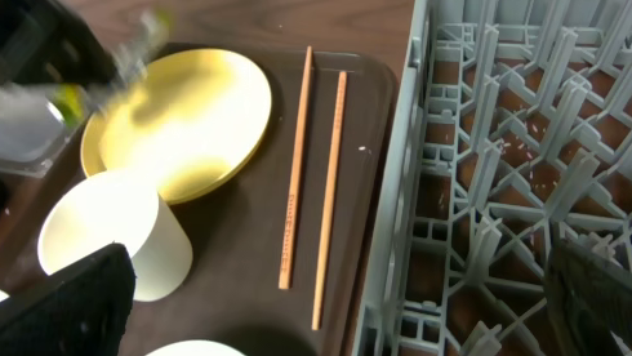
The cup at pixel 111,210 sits 28.4 centimetres from the camera.
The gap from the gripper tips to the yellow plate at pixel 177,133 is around 34.9 centimetres.
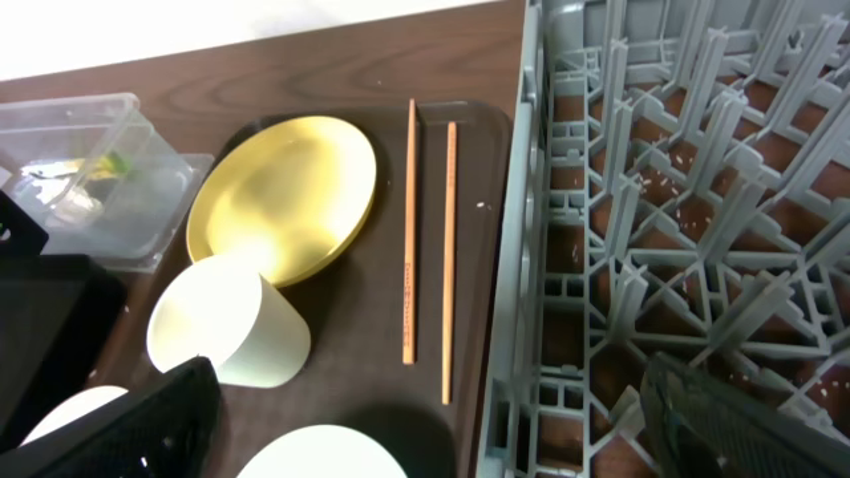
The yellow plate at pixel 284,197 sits 40.3 centimetres from the camera.
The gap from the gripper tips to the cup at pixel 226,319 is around 19.8 centimetres.
